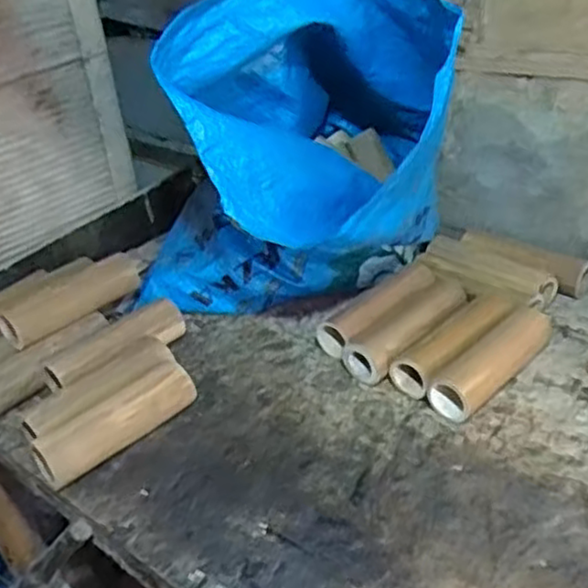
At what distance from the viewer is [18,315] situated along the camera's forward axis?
0.907 m

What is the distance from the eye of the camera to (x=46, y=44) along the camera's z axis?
0.996 m

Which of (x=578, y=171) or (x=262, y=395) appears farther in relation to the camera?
(x=578, y=171)

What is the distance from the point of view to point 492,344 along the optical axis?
821 millimetres

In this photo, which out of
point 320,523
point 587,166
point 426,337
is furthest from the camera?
point 587,166

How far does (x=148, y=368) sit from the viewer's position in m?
0.832

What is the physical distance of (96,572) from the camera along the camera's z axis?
1.075 metres

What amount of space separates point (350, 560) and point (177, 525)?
0.563 feet

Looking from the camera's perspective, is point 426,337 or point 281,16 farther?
point 426,337

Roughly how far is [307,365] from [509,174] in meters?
0.417

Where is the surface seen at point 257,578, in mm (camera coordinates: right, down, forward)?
(-32, 251, 644)

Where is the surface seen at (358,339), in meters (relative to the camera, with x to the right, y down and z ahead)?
(0.077, 0.054, 0.858)

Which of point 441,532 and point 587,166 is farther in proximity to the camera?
point 587,166

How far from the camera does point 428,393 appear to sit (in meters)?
0.797

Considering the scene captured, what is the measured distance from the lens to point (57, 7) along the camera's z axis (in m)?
0.990

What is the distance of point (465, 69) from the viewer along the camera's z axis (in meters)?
1.035

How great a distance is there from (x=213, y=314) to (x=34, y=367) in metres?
0.257

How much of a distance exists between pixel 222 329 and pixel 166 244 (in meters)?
0.161

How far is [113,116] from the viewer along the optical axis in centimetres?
112.7

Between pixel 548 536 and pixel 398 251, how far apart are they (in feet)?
1.454

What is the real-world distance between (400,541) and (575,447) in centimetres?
21.5

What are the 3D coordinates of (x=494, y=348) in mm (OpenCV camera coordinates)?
(225, 62, 814)

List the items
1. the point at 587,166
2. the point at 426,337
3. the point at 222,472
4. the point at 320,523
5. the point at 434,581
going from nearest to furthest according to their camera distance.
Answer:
the point at 434,581
the point at 320,523
the point at 222,472
the point at 426,337
the point at 587,166
